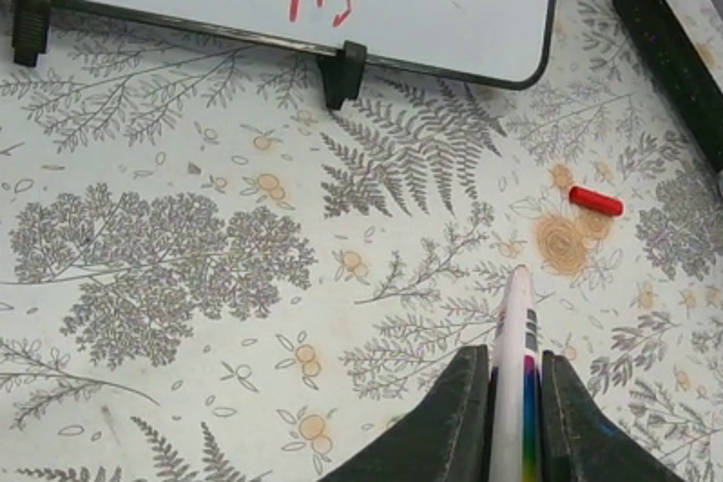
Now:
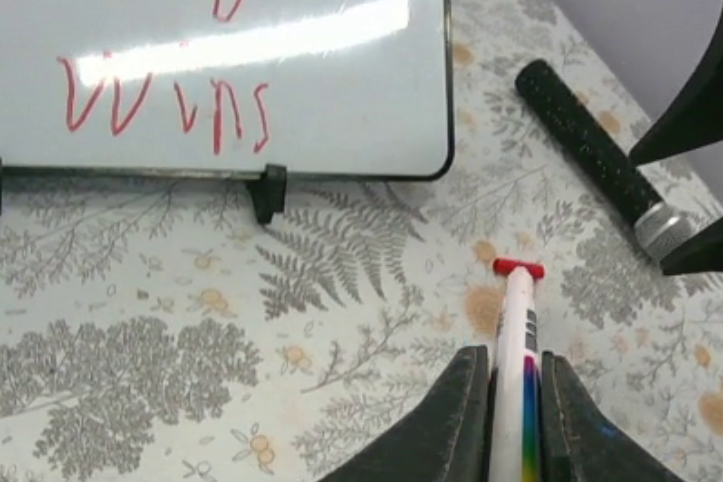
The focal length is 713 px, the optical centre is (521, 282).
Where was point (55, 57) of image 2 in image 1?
out of view
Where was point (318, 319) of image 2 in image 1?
[380, 225]
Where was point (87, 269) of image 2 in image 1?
[136, 130]
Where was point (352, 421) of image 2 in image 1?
[406, 343]
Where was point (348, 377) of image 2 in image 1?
[406, 294]
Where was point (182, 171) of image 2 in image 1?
[251, 34]
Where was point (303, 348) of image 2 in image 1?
[361, 255]
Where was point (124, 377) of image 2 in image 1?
[166, 259]
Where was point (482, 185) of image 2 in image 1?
[566, 104]
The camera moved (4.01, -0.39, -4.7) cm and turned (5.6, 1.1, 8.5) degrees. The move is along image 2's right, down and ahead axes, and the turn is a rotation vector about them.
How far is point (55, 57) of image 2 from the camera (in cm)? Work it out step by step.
In image 1: out of view, so can't triangulate
Depth ≈ 38.4 cm
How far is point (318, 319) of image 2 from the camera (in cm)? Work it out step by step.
In image 1: (380, 225)
Lens distortion: small
Without the rotation = (380, 225) rotated by (-5.6, -1.1, -8.5) degrees = (364, 317)
Parallax in x = 364 - 318 = 46 px
Pixels from centre = 364 - 521 = -157 px
Depth = (focal length * move right - pixels from centre * move ahead) / parallax = (713 * 4.01 - (-157) * (-4.7)) / 46 = (2859.13 - 737.9) / 46 = 2121.23 / 46 = 46.1 cm
